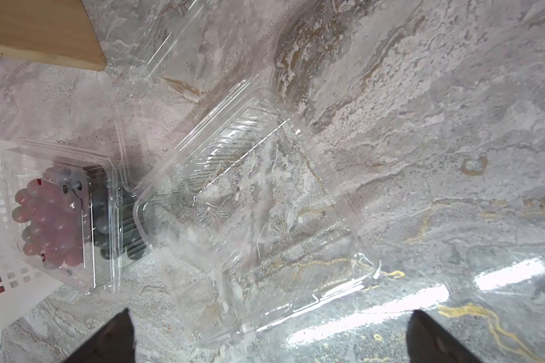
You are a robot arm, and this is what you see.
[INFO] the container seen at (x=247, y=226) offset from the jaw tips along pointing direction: 15 cm
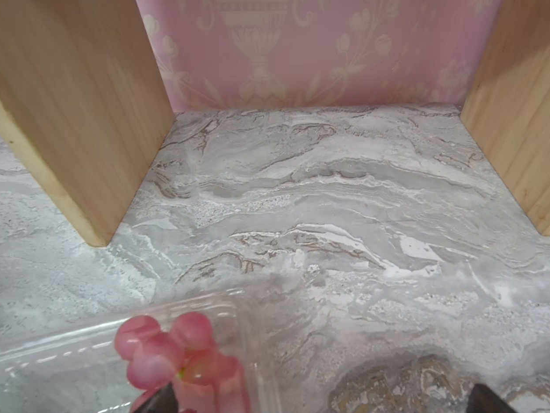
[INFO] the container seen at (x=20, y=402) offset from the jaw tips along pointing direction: 5 cm
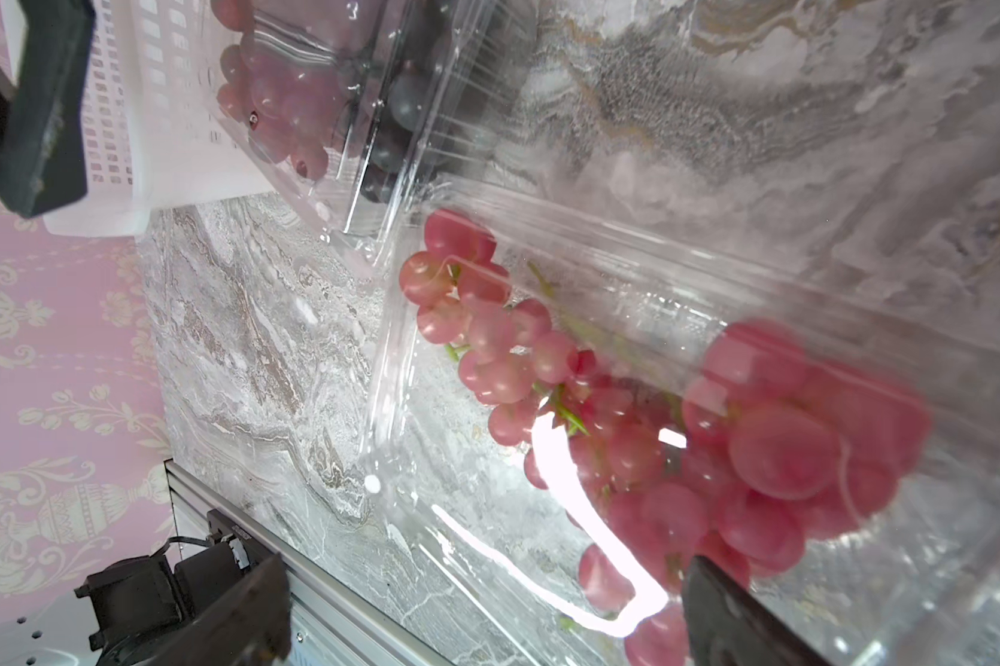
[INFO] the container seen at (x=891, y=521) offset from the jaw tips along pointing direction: 3 cm
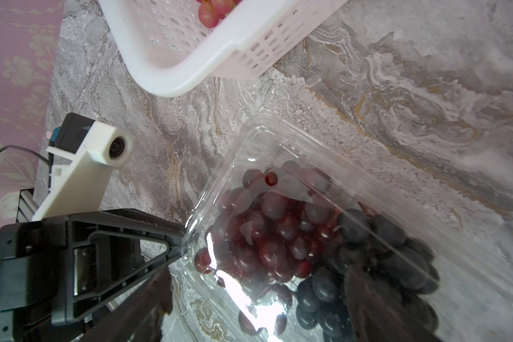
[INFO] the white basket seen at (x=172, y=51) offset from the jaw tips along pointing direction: 9 cm
